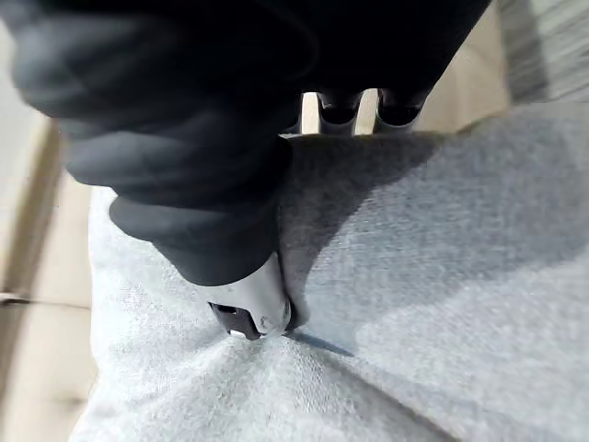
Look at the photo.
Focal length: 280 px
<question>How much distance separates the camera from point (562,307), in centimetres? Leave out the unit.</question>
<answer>9.0</answer>
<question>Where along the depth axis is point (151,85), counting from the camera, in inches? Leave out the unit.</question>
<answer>1.7</answer>
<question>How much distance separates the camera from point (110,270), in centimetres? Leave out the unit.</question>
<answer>13.2</answer>
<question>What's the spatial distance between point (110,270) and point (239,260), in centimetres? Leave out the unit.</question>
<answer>8.7</answer>
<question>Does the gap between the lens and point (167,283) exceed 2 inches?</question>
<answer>Yes</answer>
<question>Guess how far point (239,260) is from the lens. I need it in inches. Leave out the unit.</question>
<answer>3.2</answer>
